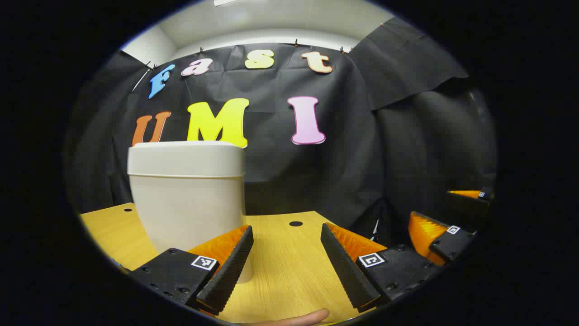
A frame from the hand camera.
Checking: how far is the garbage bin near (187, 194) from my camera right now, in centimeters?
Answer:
Roughly 15.6 centimeters
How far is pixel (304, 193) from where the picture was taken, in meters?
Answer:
Roughly 0.706 meters
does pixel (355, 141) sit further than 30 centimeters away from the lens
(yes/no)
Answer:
Yes
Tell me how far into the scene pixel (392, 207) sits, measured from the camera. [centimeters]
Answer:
Roughly 60.9 centimeters
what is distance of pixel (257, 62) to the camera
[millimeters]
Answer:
Roughly 660 millimeters
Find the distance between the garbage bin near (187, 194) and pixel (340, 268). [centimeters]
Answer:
Roughly 19.5 centimeters
